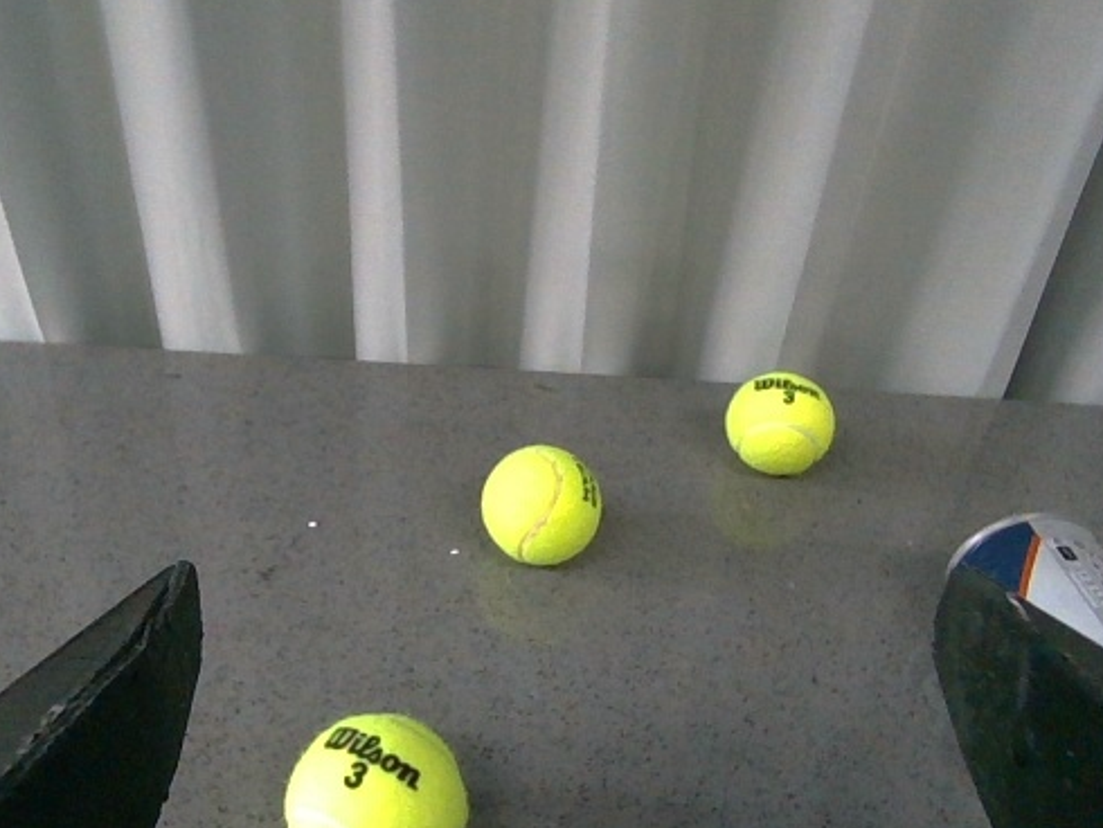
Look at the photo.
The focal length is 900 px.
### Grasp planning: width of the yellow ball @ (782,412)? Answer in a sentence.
The width across the yellow ball @ (782,412) works out to 6.8 centimeters.

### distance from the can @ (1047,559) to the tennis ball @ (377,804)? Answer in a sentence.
The distance separating the can @ (1047,559) and the tennis ball @ (377,804) is roughly 28.0 centimeters.

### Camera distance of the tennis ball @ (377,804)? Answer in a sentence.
Seen from the camera, the tennis ball @ (377,804) lies at a depth of 31.4 centimeters.

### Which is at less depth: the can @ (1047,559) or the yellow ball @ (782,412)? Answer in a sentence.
For the can @ (1047,559) versus the yellow ball @ (782,412), closer to the camera is the can.

